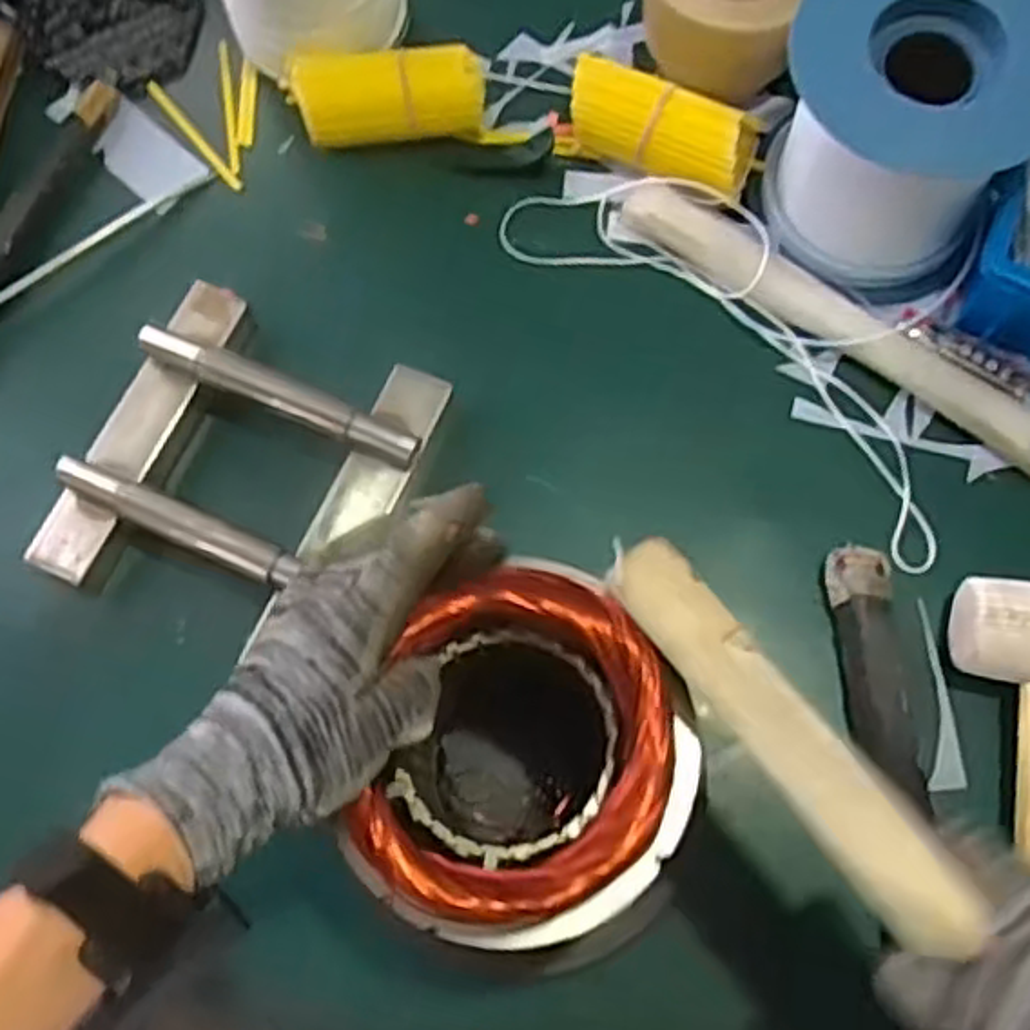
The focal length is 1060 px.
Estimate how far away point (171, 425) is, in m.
0.588
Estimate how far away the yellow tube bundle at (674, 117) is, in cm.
67.1
